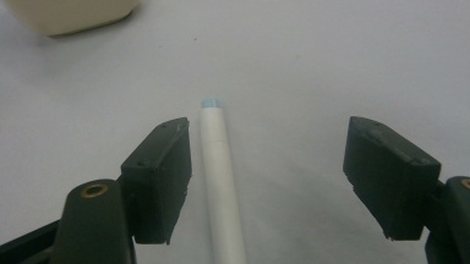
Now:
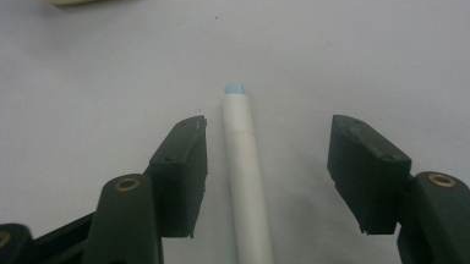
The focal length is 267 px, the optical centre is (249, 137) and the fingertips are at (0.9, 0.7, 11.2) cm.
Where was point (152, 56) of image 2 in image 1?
[137, 77]
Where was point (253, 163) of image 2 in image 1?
[227, 171]
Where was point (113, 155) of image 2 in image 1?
[101, 170]
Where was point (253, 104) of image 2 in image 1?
[229, 116]
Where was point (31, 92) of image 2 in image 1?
[27, 115]
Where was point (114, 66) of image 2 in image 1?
[102, 88]
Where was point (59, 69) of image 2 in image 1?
[53, 93]
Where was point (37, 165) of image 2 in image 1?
[32, 182]
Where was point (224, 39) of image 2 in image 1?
[202, 58]
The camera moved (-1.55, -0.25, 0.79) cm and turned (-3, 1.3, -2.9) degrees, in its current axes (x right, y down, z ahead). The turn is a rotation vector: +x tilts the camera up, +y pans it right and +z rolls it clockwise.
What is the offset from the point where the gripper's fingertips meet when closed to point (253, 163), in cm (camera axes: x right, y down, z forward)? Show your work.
Same point in image 1: (227, 171)
Lens distortion: small
Corrected for the turn = (227, 171) rotated by (3, -1.3, 2.9) degrees = (220, 156)
Disparity in x = 220 − 253 = -33 px
Pixels from centre = 220 − 249 = -29 px
Depth = (focal length × move right − pixels from centre × move ahead) ÷ disparity = (267 × (-1.55) − (-29) × 0.79) ÷ (-33) = (-413.85 − (-22.91)) ÷ (-33) = -390.94 ÷ (-33) = 11.8 cm
Right of the camera = (x − centre x) × depth ÷ focal length = (253 − 249) × 11.8 ÷ 267 = 0.2 cm
Down from the camera = (y − centre y) × depth ÷ focal length = (163 − 137) × 11.8 ÷ 267 = 1.1 cm
Offset = (right, down, depth) − fingertips = (0.2, 1.1, 11.8) − (0.9, 0.7, 11.2) = (-0.7, 0.4, 0.6) cm
If I closed now, would that point be between the fingertips? yes
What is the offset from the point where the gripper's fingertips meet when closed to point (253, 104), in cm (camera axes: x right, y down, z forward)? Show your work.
Same point in image 1: (229, 116)
Lens distortion: small
Corrected for the turn = (229, 116) rotated by (3, -1.3, 2.9) degrees = (224, 101)
Disparity in x = 224 − 253 = -29 px
Pixels from centre = 224 − 249 = -25 px
Depth = (focal length × move right − pixels from centre × move ahead) ÷ disparity = (267 × (-1.55) − (-25) × 0.79) ÷ (-29) = (-413.85 − (-19.75)) ÷ (-29) = -394.1 ÷ (-29) = 13.6 cm
Right of the camera = (x − centre x) × depth ÷ focal length = (253 − 249) × 13.6 ÷ 267 = 0.2 cm
Down from the camera = (y − centre y) × depth ÷ focal length = (104 − 137) × 13.6 ÷ 267 = -1.7 cm
Offset = (right, down, depth) − fingertips = (0.2, -1.7, 13.6) − (0.9, 0.7, 11.2) = (-0.7, -2.4, 2.4) cm
If I closed now, would that point be between the fingertips? no
